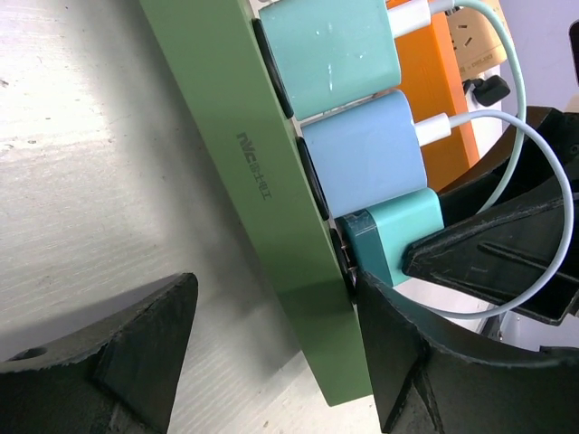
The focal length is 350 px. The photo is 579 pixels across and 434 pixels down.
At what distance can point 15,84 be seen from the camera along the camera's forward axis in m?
0.10

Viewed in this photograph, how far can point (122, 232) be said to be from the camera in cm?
12.8

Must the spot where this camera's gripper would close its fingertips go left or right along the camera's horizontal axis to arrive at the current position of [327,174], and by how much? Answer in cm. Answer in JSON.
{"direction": "right", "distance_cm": 2.1}

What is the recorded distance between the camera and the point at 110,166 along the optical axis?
124 mm

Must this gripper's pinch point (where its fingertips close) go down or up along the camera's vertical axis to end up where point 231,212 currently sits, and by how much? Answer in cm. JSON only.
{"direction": "up", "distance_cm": 2.8}

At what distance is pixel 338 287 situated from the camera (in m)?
0.14

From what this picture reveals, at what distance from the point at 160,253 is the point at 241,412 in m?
0.09

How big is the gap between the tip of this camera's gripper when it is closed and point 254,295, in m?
0.03

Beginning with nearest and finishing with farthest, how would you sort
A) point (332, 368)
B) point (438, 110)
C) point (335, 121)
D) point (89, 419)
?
1. point (89, 419)
2. point (335, 121)
3. point (332, 368)
4. point (438, 110)

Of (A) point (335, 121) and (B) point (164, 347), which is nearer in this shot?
(B) point (164, 347)

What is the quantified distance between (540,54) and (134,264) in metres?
0.71

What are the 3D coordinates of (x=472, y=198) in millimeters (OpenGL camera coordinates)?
(94, 11, -187)

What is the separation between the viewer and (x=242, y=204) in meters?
0.13

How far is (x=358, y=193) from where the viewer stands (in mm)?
143

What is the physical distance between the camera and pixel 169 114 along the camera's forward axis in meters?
0.14

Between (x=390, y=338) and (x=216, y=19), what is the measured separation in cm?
11.0

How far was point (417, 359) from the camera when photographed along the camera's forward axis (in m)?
0.08

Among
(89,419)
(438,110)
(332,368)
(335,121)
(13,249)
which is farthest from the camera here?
(438,110)

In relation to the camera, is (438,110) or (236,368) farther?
(438,110)

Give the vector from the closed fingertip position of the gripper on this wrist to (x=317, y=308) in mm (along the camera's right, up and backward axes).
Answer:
(17, -12, 3)

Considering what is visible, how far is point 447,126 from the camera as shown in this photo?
0.473 ft

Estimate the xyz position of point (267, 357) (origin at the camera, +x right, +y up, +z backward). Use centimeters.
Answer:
(-1.5, -7.3, -18.6)

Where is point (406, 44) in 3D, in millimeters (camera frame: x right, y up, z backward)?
(73, 115, -229)

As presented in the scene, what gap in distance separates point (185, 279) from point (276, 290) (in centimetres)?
3.6

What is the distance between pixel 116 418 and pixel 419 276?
12.8 cm

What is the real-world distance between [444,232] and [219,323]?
11.0 cm
